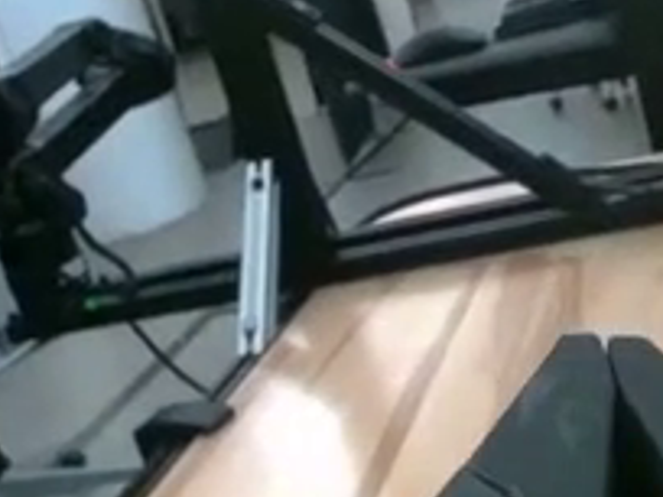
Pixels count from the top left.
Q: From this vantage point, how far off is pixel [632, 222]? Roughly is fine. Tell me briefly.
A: Its depth is about 74 centimetres.
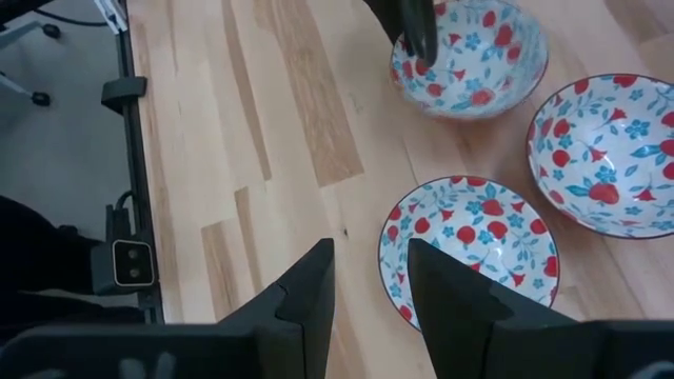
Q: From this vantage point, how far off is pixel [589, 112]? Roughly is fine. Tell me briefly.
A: Its depth is about 27 centimetres.
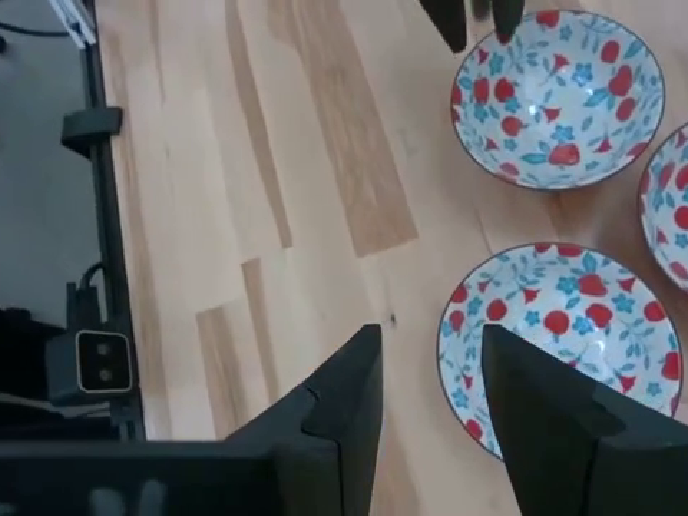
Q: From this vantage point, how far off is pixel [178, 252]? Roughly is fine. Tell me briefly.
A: Its depth is about 38 centimetres.
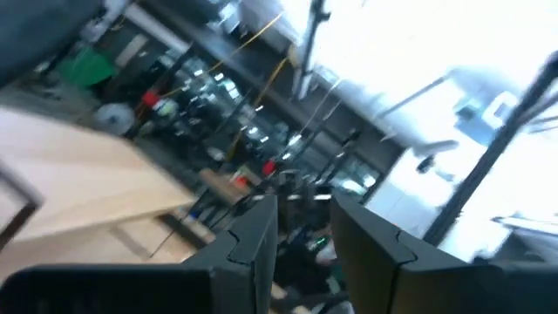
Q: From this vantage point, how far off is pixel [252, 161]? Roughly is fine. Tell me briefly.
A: Its depth is about 400 centimetres.
